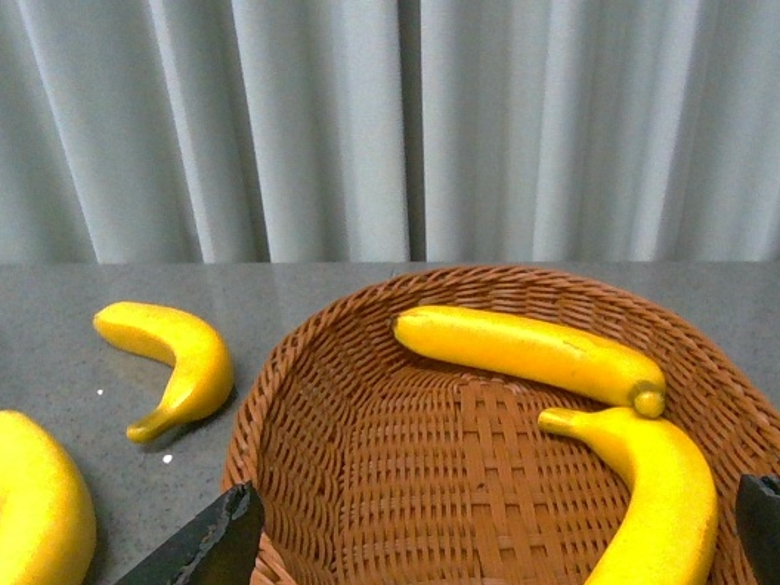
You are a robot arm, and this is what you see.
horizontal and vertical TCP correction for the curved banana at (x=27, y=575): 17.4 centimeters left / 12.5 centimeters down
tool tip to the basket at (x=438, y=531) along axis: 13.3 centimeters
the basket left-right offset relative to the gripper: 0.6 centimeters left
the curved banana at (x=27, y=575) approach depth from the jaw tips: 8.6 centimeters
